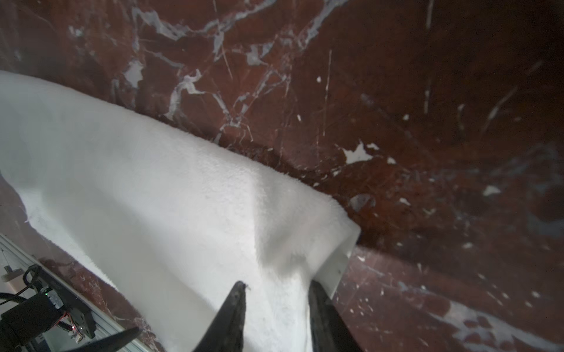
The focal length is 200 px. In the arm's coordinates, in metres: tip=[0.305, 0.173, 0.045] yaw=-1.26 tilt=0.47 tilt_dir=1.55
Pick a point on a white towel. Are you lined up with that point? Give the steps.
White towel: at (179, 219)
Going straight down, the gripper lands at: (285, 266)
Offset right in the picture ≈ -0.086 m
Offset up in the picture ≈ 0.004 m
Picture right, in the arm's axes = (cos(yaw), sin(yaw)) = (cos(-1.26), sin(-1.26)) = (0.306, -0.952)
Picture up, in the arm's axes = (-sin(yaw), cos(yaw)) = (0.952, 0.306)
Move = offset right * picture right + offset up * picture up = -0.086 * (0.306, -0.952) + 0.004 * (0.952, 0.306) = (-0.023, 0.083) m
New position = tip + move = (0.305, 0.173) + (-0.023, 0.083) = (0.282, 0.256) m
Distance to move = sqrt((-0.023)^2 + 0.083^2) = 0.086 m
Lined up (within 0.02 m)? 0.086 >= 0.02, so no
